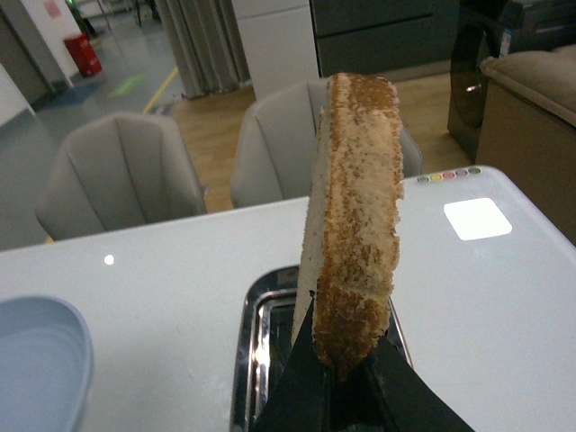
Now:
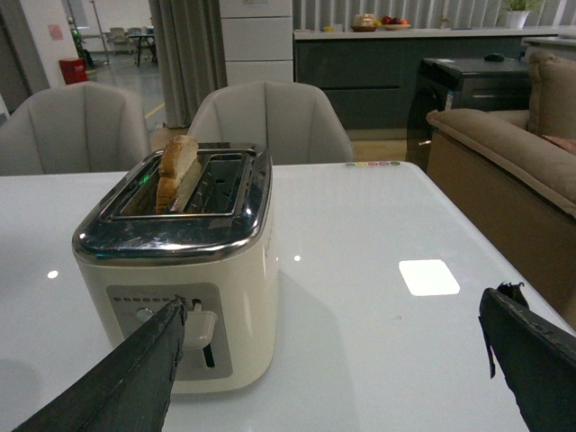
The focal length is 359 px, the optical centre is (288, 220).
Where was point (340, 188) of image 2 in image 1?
[422, 223]
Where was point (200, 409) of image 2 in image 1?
out of view
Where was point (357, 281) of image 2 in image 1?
[478, 376]
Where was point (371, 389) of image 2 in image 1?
out of view
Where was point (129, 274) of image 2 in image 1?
out of view
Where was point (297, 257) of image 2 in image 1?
hidden
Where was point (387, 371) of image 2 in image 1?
out of view
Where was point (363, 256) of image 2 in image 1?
[474, 334]
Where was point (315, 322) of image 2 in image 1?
out of view
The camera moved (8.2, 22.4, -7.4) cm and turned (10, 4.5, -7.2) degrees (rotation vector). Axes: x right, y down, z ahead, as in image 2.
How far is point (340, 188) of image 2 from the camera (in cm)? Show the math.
Match in image 1: (422, 223)
Lens distortion: small
With the camera's turn undone = (422, 223) rotated by (-10, -4.5, 7.2) degrees = (388, 300)
Shift in y = 300 − 188 = 112 px
Pixels from centre = 300 − 220 = 80 px
Depth = (focal length × move down − pixels from centre × move ahead) ÷ shift = (359 × 22.4 − 80 × (-7.4)) ÷ 112 = (8041.6 − (-592)) ÷ 112 = 8633.6 ÷ 112 = 77.1 cm
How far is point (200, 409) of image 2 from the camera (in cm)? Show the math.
Match in image 1: out of view, so can't triangulate
Depth ≈ 34.7 cm
